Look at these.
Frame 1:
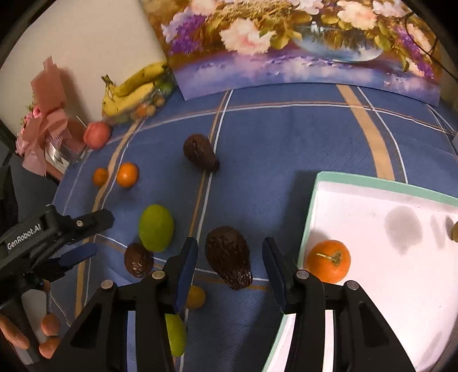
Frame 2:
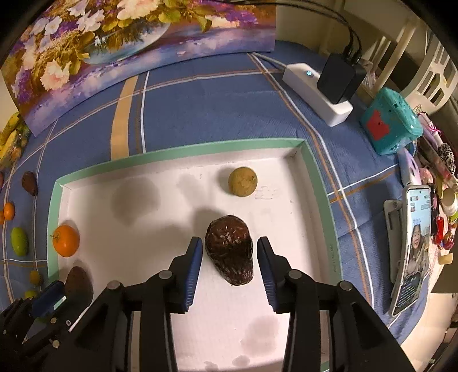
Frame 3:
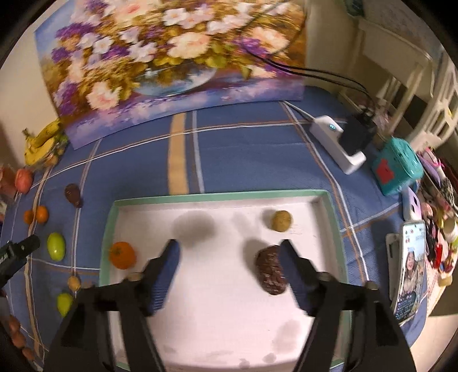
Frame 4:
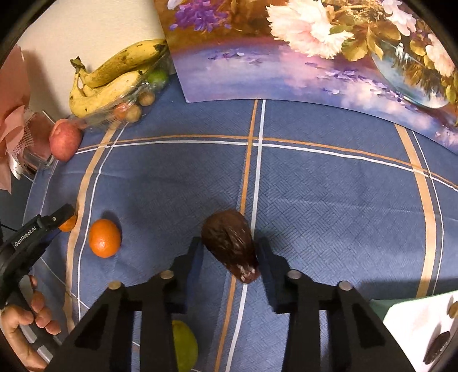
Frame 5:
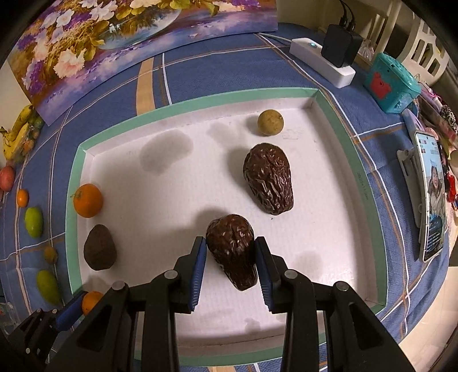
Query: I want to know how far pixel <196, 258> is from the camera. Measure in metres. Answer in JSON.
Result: {"answer_m": 0.091}
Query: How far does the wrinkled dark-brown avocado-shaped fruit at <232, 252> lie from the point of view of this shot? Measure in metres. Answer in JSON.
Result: {"answer_m": 0.110}
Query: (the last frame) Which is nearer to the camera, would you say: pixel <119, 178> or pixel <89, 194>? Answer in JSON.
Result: {"answer": "pixel <89, 194>"}
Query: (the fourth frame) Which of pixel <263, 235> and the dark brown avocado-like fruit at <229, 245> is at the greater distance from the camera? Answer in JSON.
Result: {"answer": "pixel <263, 235>"}
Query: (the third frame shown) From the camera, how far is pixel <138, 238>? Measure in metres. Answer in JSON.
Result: {"answer_m": 0.211}
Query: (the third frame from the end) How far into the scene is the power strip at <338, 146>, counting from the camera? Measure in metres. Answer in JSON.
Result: {"answer_m": 0.246}
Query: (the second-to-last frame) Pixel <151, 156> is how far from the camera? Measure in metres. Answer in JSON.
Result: {"answer_m": 0.180}
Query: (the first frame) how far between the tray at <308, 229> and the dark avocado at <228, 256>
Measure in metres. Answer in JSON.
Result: {"answer_m": 0.065}
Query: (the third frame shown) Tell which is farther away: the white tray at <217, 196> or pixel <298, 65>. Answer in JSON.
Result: {"answer": "pixel <298, 65>"}
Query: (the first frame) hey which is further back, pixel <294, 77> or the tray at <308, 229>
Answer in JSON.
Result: {"answer": "pixel <294, 77>"}
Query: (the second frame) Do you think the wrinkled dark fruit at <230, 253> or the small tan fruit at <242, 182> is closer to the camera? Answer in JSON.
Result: {"answer": "wrinkled dark fruit"}
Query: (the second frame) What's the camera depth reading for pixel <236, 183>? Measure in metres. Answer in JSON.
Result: {"answer_m": 0.146}
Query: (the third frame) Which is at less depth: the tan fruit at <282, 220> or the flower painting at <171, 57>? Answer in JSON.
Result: {"answer": "tan fruit"}
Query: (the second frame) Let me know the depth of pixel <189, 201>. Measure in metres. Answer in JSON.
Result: {"answer_m": 0.161}
